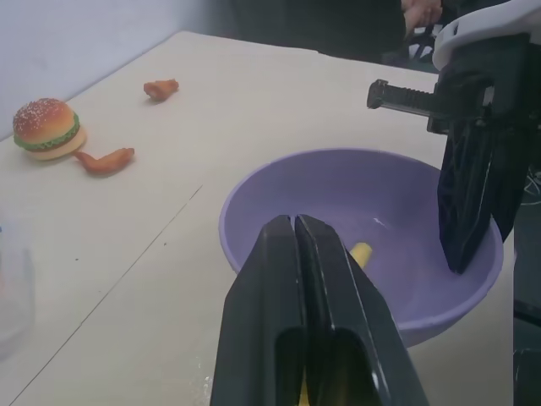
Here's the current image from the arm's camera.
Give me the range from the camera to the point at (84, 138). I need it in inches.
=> 19in.
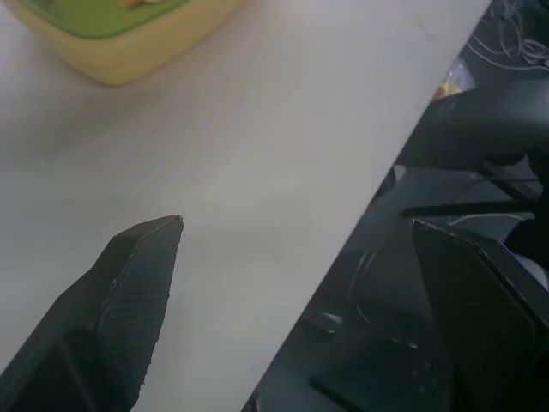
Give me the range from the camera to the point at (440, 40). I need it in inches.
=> 9in.
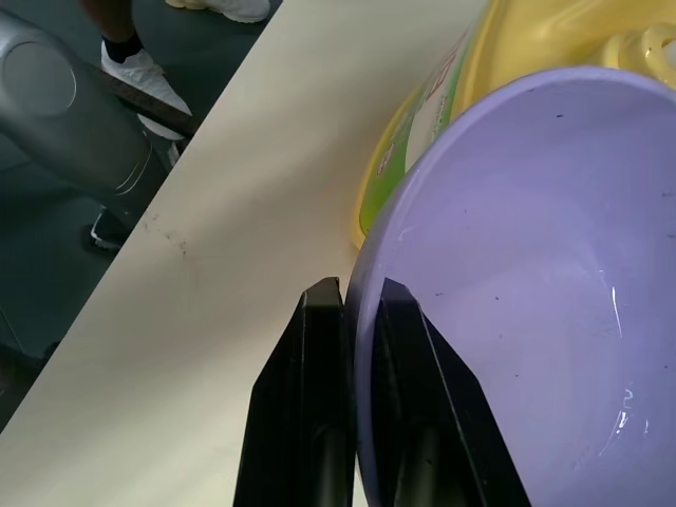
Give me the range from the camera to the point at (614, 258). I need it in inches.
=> 5in.
